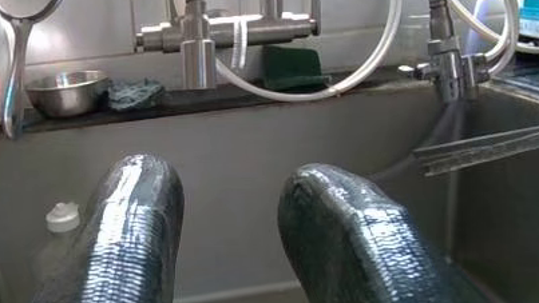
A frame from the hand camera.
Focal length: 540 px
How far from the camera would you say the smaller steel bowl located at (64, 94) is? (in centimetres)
51.2 centimetres
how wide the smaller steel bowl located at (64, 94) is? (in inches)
2.9 inches
